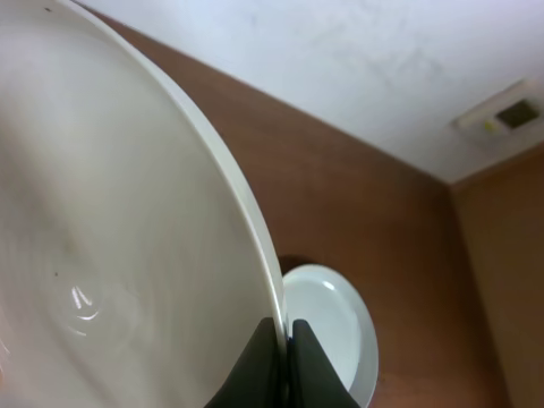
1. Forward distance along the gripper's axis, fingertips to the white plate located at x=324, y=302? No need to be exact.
31 cm.
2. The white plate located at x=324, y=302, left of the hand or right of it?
Right.
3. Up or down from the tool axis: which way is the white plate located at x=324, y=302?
Down.
